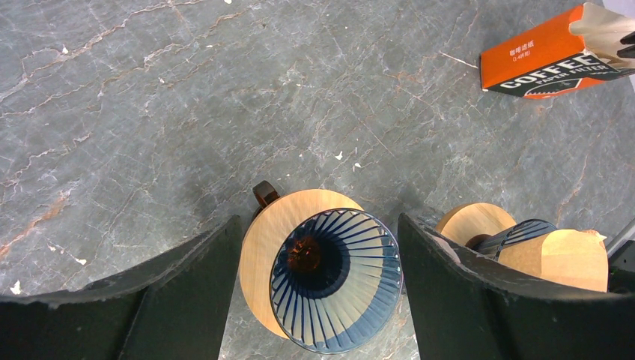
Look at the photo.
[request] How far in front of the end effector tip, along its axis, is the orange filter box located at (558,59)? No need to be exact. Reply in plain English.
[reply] Approx. 25 cm.
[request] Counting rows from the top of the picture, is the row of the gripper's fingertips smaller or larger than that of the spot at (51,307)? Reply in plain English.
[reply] The row number is smaller for the gripper's fingertips.
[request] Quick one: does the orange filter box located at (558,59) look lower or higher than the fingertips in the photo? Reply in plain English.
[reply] The orange filter box located at (558,59) is higher in the photo.
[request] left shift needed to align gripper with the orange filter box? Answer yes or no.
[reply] No.
